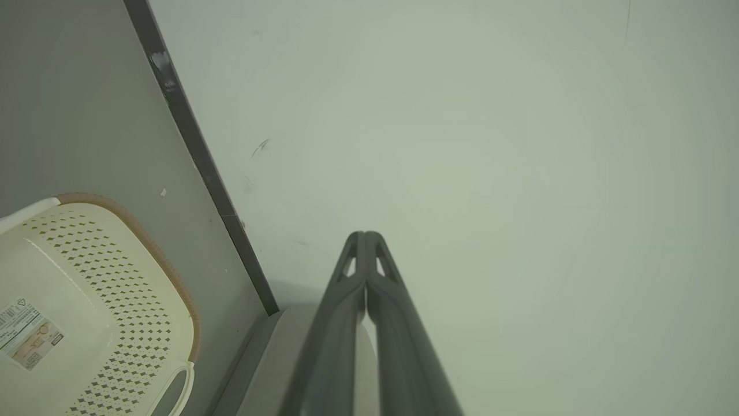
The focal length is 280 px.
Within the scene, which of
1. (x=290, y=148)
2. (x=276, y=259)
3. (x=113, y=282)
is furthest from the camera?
(x=276, y=259)

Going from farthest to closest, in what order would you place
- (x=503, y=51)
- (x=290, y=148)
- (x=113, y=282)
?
(x=290, y=148) > (x=503, y=51) > (x=113, y=282)

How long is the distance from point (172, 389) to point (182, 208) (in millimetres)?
346

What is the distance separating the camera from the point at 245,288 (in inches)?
30.03

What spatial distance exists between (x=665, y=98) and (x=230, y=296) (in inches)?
38.33

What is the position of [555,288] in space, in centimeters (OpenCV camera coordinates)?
(44.2, 20.9, 66.2)

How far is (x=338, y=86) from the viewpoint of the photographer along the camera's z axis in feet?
1.70

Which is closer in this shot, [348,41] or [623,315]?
[348,41]

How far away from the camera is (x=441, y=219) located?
0.62 meters

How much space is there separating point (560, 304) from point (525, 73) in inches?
22.19

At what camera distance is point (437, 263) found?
0.68 m

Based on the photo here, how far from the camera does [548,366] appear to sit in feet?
2.66

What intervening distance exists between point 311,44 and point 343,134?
0.17m

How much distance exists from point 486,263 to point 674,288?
43.6 centimetres

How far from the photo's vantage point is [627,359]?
2.444ft

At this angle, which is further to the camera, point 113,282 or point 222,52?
point 222,52

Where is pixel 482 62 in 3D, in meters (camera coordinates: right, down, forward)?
(0.188, -0.233, 0.466)

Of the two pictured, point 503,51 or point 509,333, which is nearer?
point 503,51

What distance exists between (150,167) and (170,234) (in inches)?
5.35

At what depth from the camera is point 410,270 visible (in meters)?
0.70

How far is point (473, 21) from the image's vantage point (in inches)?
17.36

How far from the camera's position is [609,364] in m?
0.77

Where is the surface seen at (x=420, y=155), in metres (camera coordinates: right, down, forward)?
(0.098, -0.090, 0.560)
